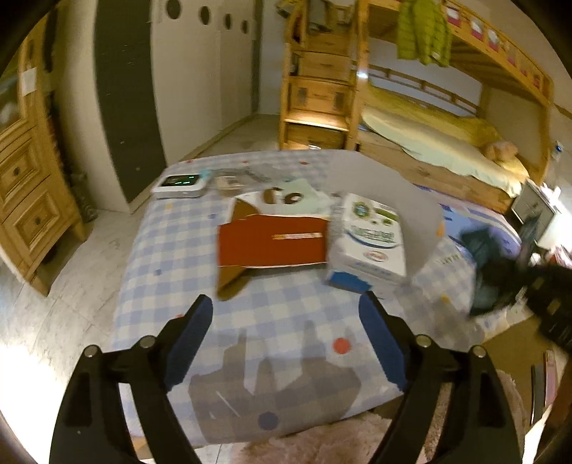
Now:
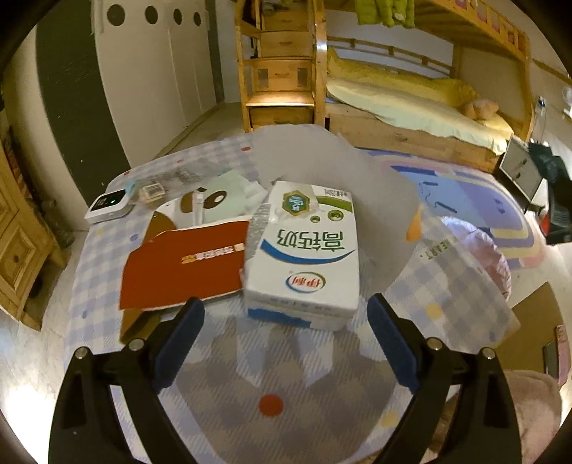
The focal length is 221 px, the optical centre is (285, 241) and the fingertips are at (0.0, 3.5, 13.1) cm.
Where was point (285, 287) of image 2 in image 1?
[364, 257]
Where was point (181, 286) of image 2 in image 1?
[275, 254]
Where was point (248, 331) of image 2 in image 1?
[324, 293]
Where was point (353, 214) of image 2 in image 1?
[398, 223]
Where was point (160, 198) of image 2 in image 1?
[238, 189]
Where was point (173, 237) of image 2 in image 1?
[263, 220]
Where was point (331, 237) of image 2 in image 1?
[386, 234]
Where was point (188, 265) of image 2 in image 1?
[279, 241]
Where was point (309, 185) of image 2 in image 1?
[369, 199]
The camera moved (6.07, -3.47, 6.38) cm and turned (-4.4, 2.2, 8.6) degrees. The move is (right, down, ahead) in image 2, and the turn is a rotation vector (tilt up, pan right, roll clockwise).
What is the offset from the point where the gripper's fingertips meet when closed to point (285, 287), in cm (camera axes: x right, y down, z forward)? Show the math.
Match in image 1: (364, 257)
Lens distortion: too large to triangulate
Depth ≈ 11.6 cm
Right of the camera = (x − centre x) × depth / focal length = (285 − 285) × 11.6 / 221 = 0.0 cm
Down from the camera = (y − centre y) × depth / focal length = (287 − 241) × 11.6 / 221 = 2.4 cm
From the fingertips = (right, down, depth) − fingertips = (0.0, 2.4, 11.6) − (0.0, 3.5, 13.1) = (0.0, -1.1, -1.5) cm
Between the fingers? maybe
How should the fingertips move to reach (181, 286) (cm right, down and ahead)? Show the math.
Match in image 1: (275, 254)
Lens distortion: too large to triangulate
Depth ≈ 14.7 cm
Right of the camera ≈ -7.7 cm
Down from the camera ≈ 3.3 cm
From the fingertips = (right, down, depth) − fingertips = (-7.7, 3.3, 14.7) − (0.0, 3.5, 13.1) = (-7.7, -0.2, 1.6) cm
Between the fingers? no
